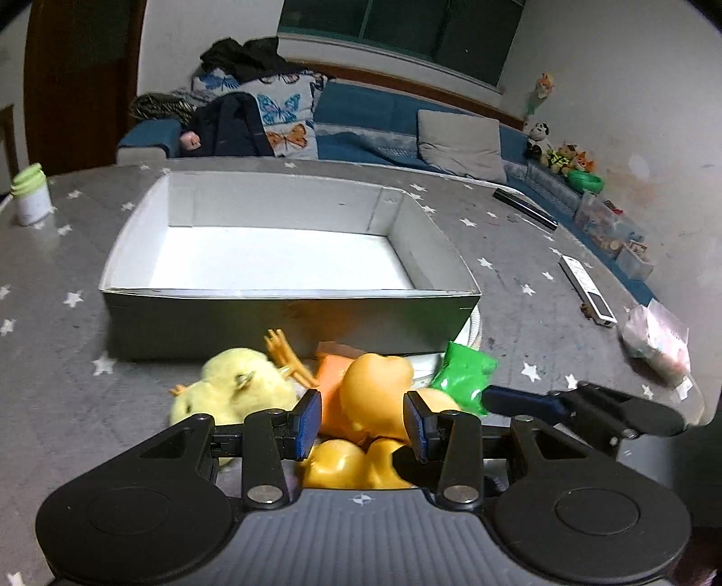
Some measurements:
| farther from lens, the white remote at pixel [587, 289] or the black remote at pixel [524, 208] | the black remote |
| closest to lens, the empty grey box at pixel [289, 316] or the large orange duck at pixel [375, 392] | the large orange duck |
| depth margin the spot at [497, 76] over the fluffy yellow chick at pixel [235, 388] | 2.18 m |
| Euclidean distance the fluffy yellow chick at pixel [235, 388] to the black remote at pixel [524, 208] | 0.70 m |
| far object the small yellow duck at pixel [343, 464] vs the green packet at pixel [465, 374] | the green packet |
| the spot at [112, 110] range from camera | 1.32 m |
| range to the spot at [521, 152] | 2.10 m |
